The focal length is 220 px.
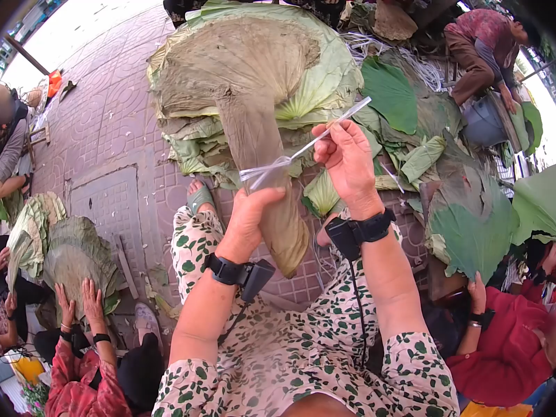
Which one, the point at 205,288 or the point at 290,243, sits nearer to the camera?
the point at 205,288

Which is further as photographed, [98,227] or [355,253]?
[98,227]

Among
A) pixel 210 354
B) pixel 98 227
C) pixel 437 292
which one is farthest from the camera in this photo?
pixel 98 227

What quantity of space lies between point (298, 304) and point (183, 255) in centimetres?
51.4

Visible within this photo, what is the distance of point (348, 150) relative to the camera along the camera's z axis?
0.263 meters

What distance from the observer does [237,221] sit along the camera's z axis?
0.963 feet

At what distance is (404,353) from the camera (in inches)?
7.61

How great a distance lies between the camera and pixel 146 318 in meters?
0.644

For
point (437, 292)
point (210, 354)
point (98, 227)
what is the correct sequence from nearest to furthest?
point (210, 354) < point (437, 292) < point (98, 227)

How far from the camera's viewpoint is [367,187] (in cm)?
26.4

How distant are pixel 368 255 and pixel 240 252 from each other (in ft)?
0.642

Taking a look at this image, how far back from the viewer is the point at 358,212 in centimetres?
29.2

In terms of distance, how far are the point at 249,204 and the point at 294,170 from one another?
17.94 inches

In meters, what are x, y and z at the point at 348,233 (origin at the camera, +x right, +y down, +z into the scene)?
(0.104, 0.036, 0.301)

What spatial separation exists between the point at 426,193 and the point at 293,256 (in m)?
0.419

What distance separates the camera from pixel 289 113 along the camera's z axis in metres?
0.427

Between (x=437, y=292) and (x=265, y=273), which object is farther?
(x=437, y=292)

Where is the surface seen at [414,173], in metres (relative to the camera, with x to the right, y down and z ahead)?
(0.567, -0.151, 0.754)

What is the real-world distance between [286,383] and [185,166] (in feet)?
2.450

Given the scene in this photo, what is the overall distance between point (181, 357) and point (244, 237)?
0.206 m

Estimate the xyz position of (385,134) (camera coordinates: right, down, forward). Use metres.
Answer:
(0.453, -0.316, 0.788)

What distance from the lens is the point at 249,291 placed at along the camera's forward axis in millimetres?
311

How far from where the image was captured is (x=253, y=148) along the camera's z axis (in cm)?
30.0
